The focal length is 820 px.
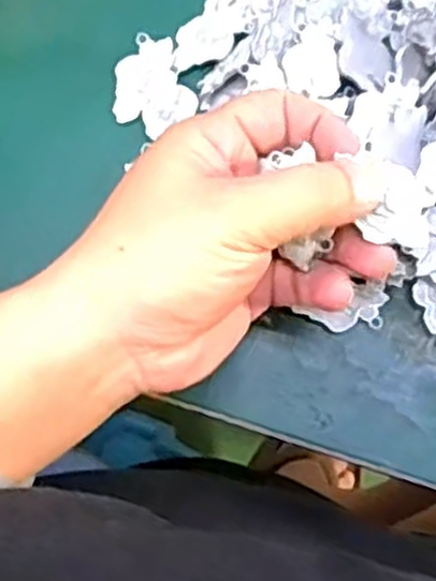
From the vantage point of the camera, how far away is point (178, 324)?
0.798 feet

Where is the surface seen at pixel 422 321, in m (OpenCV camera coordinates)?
(0.080, 0.012, 0.320)

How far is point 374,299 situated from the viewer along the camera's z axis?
0.321 metres

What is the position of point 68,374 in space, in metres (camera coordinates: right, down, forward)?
(-0.044, 0.025, 0.247)

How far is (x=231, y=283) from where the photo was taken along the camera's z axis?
0.242 meters

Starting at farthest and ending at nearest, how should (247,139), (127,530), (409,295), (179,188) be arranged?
1. (409,295)
2. (247,139)
3. (179,188)
4. (127,530)

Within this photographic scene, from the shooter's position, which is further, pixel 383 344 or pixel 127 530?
pixel 383 344

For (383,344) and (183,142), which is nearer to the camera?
(183,142)

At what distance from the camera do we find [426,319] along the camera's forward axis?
0.319 meters

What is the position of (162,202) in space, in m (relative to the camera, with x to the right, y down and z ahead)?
(-0.016, -0.027, 0.244)

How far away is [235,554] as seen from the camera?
0.746ft

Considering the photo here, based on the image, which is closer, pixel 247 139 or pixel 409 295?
pixel 247 139

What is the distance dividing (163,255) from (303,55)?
0.126m

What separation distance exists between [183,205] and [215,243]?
0.66 inches

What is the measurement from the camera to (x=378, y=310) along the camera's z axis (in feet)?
1.055

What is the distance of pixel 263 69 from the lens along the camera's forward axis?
31.9 centimetres

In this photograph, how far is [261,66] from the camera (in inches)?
12.56

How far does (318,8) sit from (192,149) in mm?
108

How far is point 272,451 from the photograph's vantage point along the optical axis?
2.780ft

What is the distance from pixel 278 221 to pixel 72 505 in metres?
0.099

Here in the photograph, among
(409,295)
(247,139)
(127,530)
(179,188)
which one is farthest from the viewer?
(409,295)

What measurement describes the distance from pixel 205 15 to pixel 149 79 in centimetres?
3.9

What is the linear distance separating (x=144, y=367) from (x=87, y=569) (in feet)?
0.226
